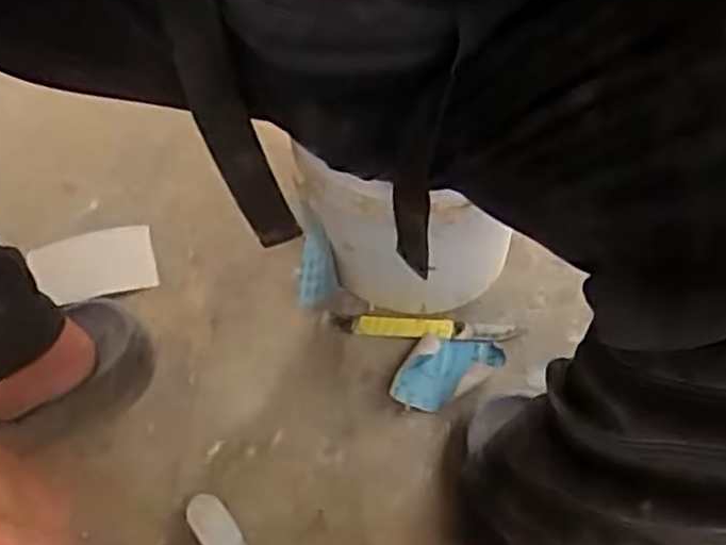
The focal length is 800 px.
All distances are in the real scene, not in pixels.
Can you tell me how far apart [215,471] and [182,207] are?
0.902 feet

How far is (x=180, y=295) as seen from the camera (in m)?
0.723

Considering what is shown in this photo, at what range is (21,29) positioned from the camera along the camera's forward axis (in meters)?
0.447

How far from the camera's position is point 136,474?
24.48 inches

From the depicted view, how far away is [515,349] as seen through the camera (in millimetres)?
675

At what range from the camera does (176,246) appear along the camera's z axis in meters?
0.754

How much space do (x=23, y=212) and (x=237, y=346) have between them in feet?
0.930

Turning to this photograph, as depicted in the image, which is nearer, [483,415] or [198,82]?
[198,82]

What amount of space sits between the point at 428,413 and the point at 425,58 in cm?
33.0

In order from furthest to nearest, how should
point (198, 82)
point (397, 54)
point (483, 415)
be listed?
1. point (483, 415)
2. point (198, 82)
3. point (397, 54)

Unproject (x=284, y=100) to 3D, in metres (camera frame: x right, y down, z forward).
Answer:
(-0.043, -0.096, 0.464)

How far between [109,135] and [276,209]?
1.202 feet

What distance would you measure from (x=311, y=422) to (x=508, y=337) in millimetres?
180

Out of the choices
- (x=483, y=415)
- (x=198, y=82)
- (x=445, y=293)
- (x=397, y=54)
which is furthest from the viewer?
(x=445, y=293)

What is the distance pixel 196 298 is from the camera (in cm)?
72.0

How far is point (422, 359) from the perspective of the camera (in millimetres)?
657

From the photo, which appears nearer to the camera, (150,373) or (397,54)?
(397,54)

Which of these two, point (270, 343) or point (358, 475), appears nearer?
point (358, 475)

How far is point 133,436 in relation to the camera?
641mm

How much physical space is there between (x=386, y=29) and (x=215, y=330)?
1.257 feet

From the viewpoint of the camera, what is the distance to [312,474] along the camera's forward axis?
2.028 feet

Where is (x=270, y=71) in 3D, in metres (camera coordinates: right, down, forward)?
(-0.048, -0.106, 0.442)

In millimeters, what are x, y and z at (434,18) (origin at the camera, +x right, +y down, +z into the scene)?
(33, -114, 369)
